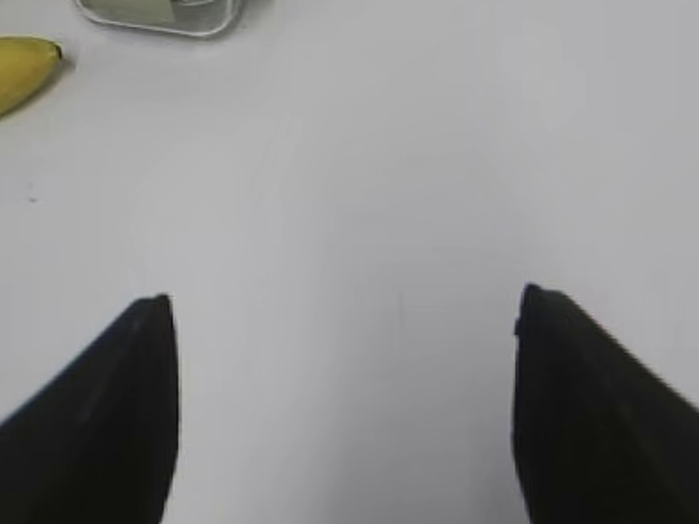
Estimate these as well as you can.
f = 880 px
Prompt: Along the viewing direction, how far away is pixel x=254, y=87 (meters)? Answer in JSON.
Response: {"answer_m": 0.437}

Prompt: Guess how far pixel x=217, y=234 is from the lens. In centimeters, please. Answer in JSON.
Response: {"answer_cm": 39.6}

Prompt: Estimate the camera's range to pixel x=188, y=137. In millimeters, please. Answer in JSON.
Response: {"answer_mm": 422}

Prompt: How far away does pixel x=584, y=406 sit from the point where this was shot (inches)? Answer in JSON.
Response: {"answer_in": 3.7}

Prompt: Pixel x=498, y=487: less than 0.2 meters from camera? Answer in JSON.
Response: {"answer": false}

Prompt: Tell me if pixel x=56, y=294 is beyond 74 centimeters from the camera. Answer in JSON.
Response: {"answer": false}

